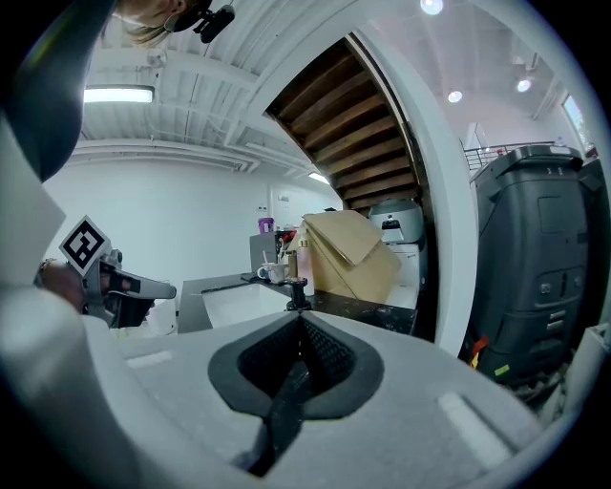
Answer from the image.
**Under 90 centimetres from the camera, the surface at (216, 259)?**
no

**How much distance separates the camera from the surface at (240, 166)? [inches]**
96.4 inches

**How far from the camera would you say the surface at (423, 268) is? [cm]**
104.2 centimetres

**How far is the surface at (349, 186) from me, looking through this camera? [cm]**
224.3 centimetres

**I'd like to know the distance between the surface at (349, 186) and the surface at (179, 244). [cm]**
289.9 centimetres

